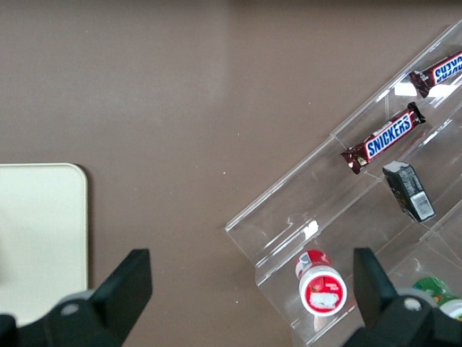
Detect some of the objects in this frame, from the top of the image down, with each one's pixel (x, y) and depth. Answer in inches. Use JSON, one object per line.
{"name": "chocolate candy bar", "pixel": [358, 156], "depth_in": 20.5}
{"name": "small black box", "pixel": [404, 183], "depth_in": 17.2}
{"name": "white bottle red cap", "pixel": [322, 290], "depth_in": 15.3}

